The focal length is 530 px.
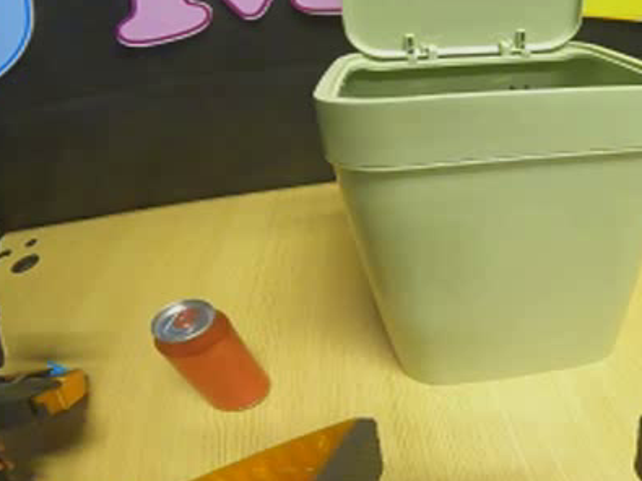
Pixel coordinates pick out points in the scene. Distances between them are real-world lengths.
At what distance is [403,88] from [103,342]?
47.1 cm

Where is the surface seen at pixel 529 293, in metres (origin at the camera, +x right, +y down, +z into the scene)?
(0.140, 0.042, 0.326)

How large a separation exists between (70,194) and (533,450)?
0.854 meters

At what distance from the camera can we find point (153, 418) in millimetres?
449

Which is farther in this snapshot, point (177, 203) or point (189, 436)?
point (177, 203)

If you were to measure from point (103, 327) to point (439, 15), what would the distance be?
54.9 centimetres

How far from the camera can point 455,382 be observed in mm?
406

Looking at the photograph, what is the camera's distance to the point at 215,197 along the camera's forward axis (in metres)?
0.862

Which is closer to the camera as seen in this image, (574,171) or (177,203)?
(574,171)

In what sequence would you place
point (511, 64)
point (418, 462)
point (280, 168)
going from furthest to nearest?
point (280, 168)
point (511, 64)
point (418, 462)

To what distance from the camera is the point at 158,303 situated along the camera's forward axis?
0.634 m

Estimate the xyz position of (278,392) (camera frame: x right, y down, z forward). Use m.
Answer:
(-0.045, 0.154, 0.451)

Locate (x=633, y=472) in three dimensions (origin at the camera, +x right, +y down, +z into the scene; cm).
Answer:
(20.5, 19.2, 27.8)

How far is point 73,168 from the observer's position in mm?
784

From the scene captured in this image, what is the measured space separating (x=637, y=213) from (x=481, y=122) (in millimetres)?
131

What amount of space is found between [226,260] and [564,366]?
1.513 ft

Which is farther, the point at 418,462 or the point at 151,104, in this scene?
the point at 151,104

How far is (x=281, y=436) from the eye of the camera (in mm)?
402

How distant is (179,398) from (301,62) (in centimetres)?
47.3

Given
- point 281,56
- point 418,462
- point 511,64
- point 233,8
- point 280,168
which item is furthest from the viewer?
point 280,168

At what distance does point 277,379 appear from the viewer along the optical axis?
0.468 m

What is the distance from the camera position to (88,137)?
736 millimetres

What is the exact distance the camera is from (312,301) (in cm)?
56.8
